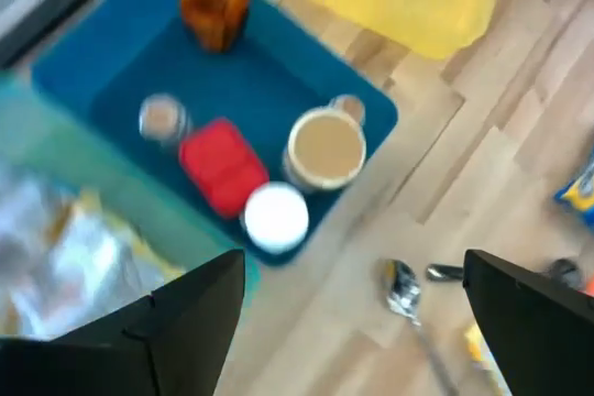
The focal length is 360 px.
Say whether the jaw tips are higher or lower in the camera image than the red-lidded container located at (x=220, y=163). Lower
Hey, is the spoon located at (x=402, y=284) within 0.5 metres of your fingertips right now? Yep
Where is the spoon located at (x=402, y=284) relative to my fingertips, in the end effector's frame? Right: 0.066 metres / down: 0.144 metres / forward: 0.210 metres
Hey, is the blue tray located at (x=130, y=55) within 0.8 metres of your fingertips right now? Yep
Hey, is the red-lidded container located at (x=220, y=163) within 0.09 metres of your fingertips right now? Nope
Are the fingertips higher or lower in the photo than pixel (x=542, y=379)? Higher
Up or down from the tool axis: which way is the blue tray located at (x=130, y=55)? Up
